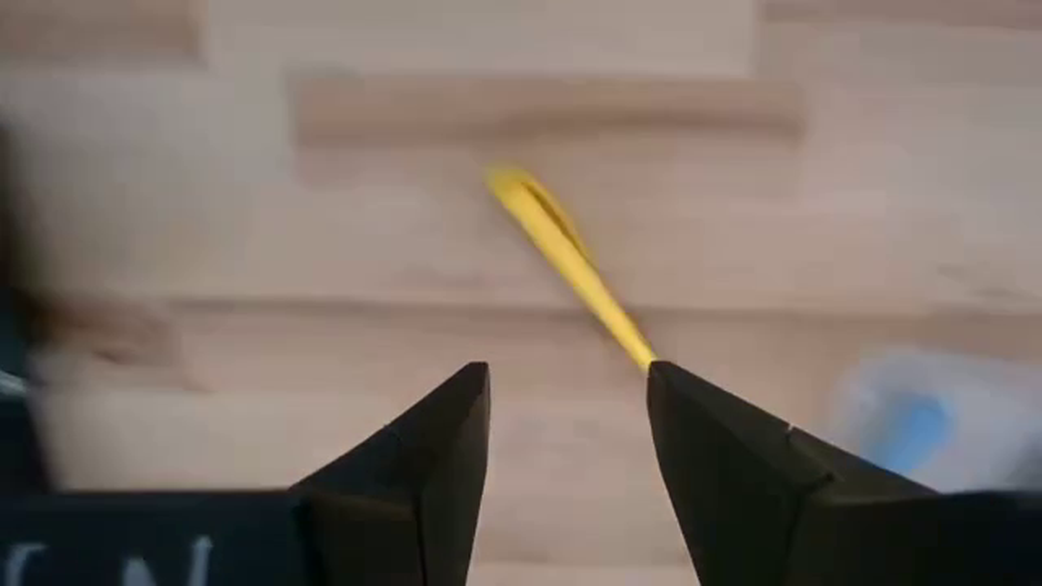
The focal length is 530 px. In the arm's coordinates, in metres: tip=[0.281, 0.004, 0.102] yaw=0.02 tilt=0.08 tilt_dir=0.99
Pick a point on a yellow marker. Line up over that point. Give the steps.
Yellow marker: pixel (526, 197)
Where the gripper would land: (538, 266)
Error right in the picture ≈ -0.004 m
Error up in the picture ≈ 0.029 m
Picture right, in the arm's axes = (cos(yaw), sin(yaw)) = (cos(0.02), sin(0.02)) = (1.000, 0.020)
Picture up, in the arm's axes = (-sin(yaw), cos(yaw)) = (-0.020, 1.000)
Move = error right * picture right + error up * picture up = -0.004 * (1.000, 0.020) + 0.029 * (-0.020, 1.000) = (-0.005, 0.029) m
Target = tip + move = (0.281, 0.004) + (-0.005, 0.029) = (0.276, 0.033) m
Distance to move = sqrt((-0.005)^2 + 0.029^2) = 0.029 m
Lined up before moving (within 0.02 m)? 0.029 >= 0.02, so no
